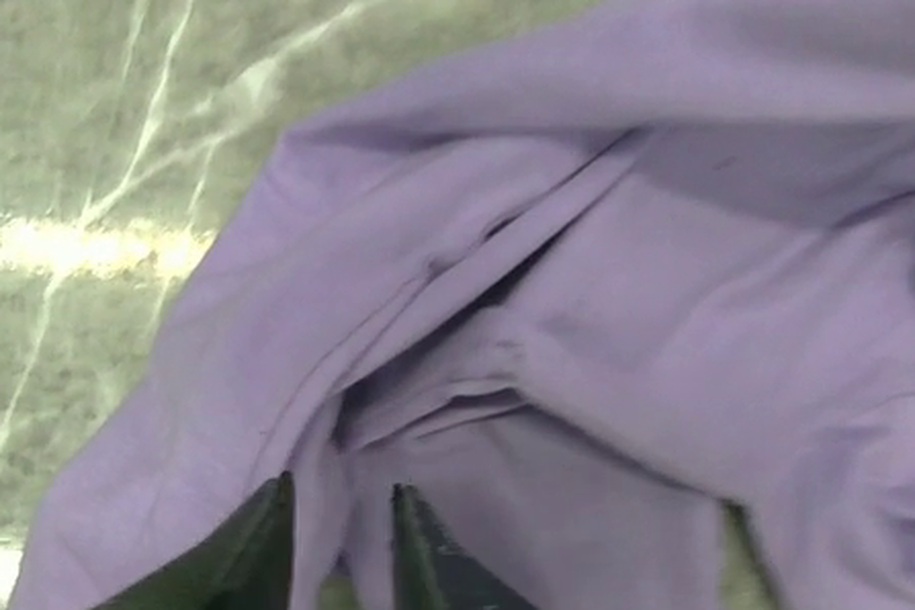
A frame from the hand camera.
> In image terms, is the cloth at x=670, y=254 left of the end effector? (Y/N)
N
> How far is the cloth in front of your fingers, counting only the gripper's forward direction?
4.4 inches
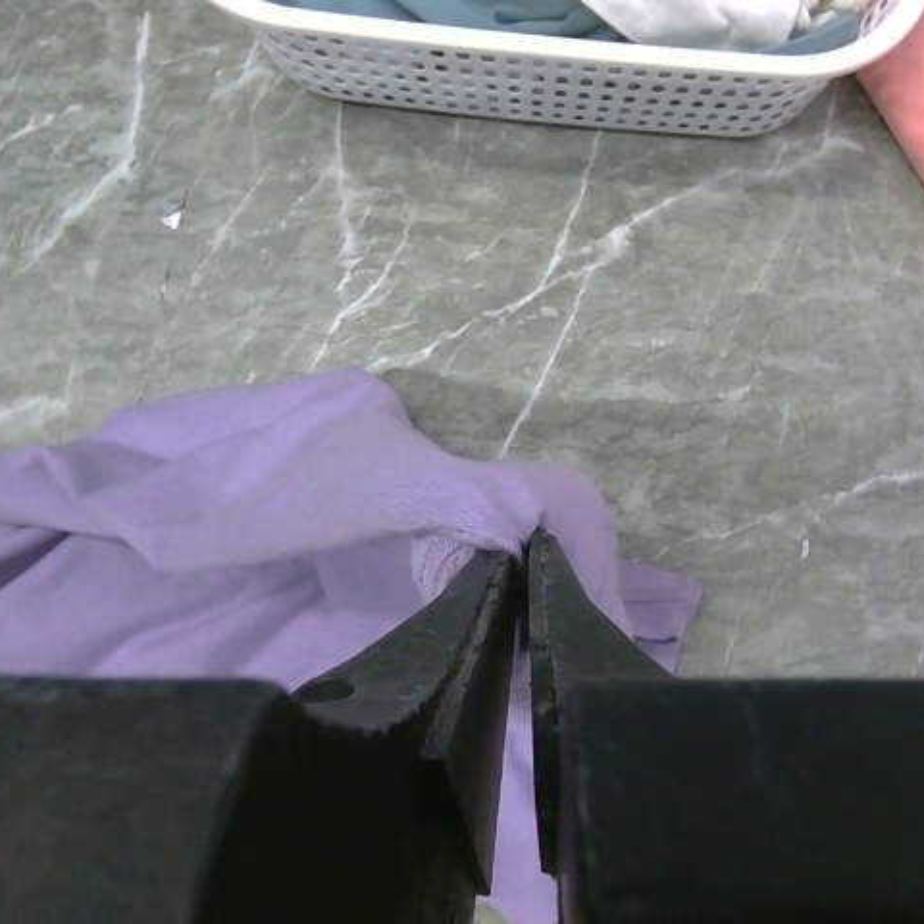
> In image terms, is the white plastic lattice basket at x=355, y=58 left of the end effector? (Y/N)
Y
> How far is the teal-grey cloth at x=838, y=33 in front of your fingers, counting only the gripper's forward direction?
12.3 inches
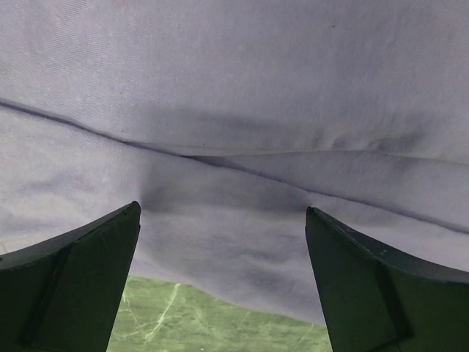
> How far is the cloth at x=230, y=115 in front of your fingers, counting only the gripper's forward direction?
1.1 inches
